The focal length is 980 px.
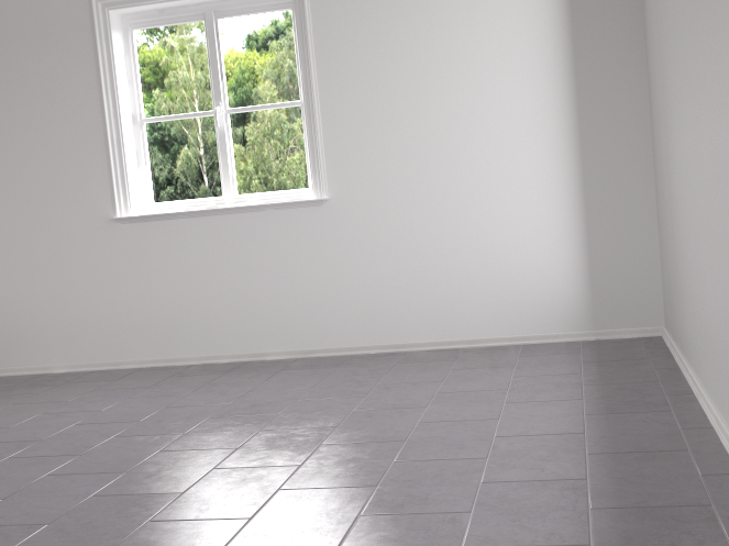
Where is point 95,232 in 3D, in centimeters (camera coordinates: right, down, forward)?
(-152, -23, 555)

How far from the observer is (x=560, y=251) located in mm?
5019

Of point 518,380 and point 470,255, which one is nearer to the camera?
point 518,380

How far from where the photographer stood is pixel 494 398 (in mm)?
3883

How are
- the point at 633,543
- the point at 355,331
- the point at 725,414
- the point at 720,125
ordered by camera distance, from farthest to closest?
1. the point at 355,331
2. the point at 725,414
3. the point at 720,125
4. the point at 633,543

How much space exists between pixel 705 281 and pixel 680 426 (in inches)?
19.2

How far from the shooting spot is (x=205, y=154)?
559 centimetres

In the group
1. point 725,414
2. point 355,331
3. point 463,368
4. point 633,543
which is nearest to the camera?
point 633,543

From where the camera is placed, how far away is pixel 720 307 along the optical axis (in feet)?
9.53

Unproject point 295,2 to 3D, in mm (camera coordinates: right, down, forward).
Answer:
(-369, -1442, 5218)

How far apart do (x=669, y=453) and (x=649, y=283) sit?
2168 mm

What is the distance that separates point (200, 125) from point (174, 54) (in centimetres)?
43

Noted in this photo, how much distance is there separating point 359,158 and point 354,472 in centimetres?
249

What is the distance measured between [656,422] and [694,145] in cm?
94

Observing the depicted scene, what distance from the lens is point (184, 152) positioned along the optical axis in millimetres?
5614

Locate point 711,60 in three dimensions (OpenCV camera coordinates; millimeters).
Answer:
(974, -595, 2713)

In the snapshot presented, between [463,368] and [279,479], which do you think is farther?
[463,368]

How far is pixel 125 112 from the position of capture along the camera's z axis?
555 cm

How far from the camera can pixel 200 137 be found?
559 centimetres

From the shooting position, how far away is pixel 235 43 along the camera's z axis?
549 centimetres

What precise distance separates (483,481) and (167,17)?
370 cm

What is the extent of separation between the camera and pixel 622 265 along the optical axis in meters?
4.96

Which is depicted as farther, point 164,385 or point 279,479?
point 164,385
